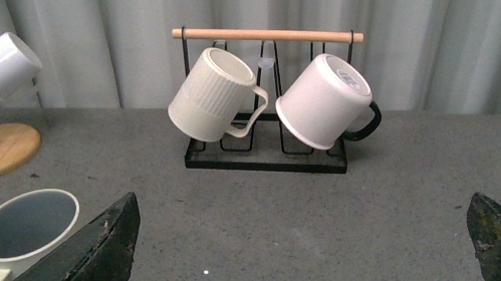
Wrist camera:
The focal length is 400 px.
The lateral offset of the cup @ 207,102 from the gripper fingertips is 76 millimetres to the left.
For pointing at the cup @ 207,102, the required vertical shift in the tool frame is down.
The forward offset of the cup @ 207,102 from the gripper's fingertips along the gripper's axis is 349 millimetres.
